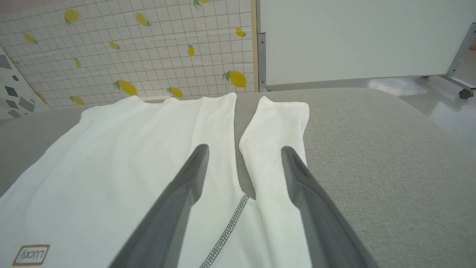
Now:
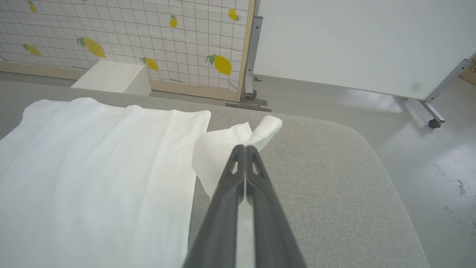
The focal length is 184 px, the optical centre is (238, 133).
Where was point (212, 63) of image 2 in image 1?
[228, 79]
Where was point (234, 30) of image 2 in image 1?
[243, 45]
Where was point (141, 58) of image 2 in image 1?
[167, 89]
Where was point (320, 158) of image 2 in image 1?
[349, 106]
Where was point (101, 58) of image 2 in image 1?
[134, 96]
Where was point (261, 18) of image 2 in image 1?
[264, 33]
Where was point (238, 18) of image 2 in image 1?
[245, 33]
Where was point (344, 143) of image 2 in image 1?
[369, 95]
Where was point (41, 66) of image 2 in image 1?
hidden
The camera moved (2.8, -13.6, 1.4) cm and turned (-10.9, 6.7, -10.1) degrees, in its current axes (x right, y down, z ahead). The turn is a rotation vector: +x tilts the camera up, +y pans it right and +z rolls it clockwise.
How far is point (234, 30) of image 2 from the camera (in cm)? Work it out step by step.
Same point in image 1: (243, 45)
Lens distortion: small
Without the rotation = (243, 45) rotated by (10.9, -6.7, 10.1) degrees = (241, -2)
Parallax in y = -2 - 30 = -32 px
Pixels from centre = -2 - 133 = -135 px
Depth = (focal length * move down - pixels from centre * move ahead) / parallax = (184 * (-13.6) - (-135) * 1.4) / (-32) = (-2502.4 - (-189)) / (-32) = -2313.4 / (-32) = 72.3 cm
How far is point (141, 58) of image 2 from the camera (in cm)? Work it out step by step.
Same point in image 1: (167, 89)
Lens distortion: small
Without the rotation = (167, 89) rotated by (10.9, -6.7, 10.1) degrees = (148, 30)
Parallax in y = 30 - 58 = -28 px
Pixels from centre = 30 - 133 = -103 px
Depth = (focal length * move down - pixels from centre * move ahead) / parallax = (184 * (-13.6) - (-103) * 1.4) / (-28) = (-2502.4 - (-144.2)) / (-28) = -2358.2 / (-28) = 84.2 cm
